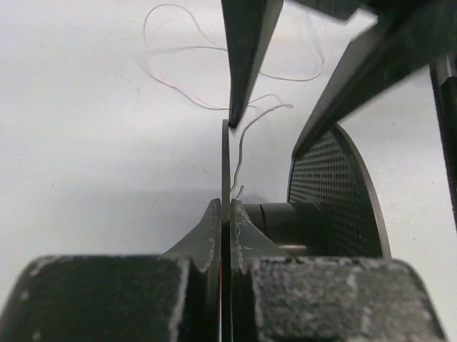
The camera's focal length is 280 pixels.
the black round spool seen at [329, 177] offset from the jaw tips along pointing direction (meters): 0.021
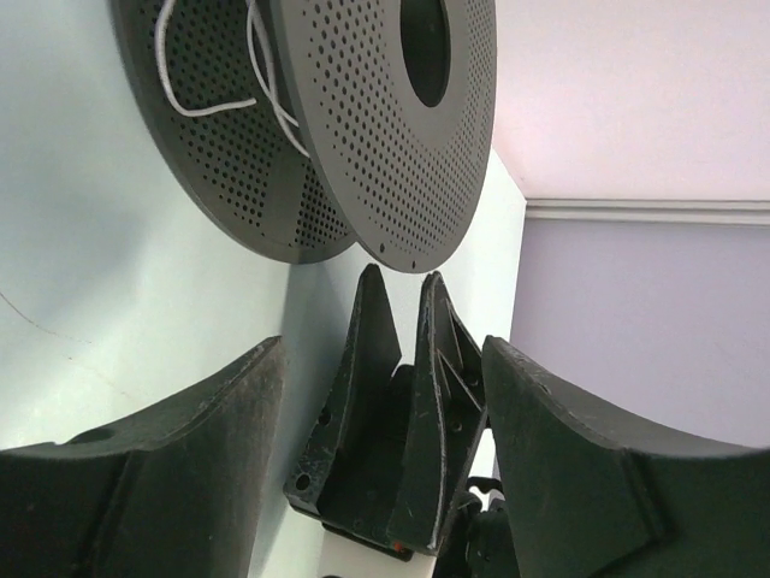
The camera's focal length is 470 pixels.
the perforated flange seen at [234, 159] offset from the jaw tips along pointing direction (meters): 0.078
